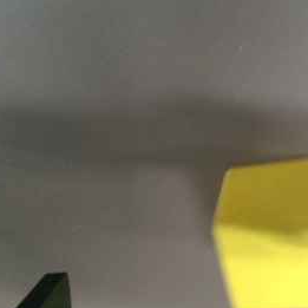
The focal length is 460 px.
Question: Could you estimate how far the block at pixel 277,234 is from the camera?
A: 34.8 cm
B: 18.9 cm
C: 5.6 cm
D: 10.2 cm
Answer: B

Question: The spot at pixel 151,249 is further than the spot at pixel 46,44 by how much?
A: 7.7 cm
B: 4.3 cm
Answer: B

Question: Depth to the spot at pixel 234,168, please.
A: 12.5 cm
B: 23.4 cm
C: 43.8 cm
Answer: B

Question: Find the distance between the block at pixel 277,234 and the spot at pixel 151,249.
A: 6.7 cm
B: 4.4 cm
C: 2.9 cm
D: 10.1 cm
Answer: D

Question: Which one's further back, the spot at pixel 170,293 or the spot at pixel 264,109?
A: the spot at pixel 170,293
B: the spot at pixel 264,109
Answer: A

Question: How far is the spot at pixel 137,283 from me, looking through this camera?
A: 6.3 cm
B: 13.5 cm
C: 61.4 cm
D: 28.8 cm
Answer: D

Question: How far is the spot at pixel 264,109 to the spot at pixel 46,44?
A: 6.1 cm
B: 20.1 cm
C: 3.4 cm
D: 11.1 cm
Answer: D

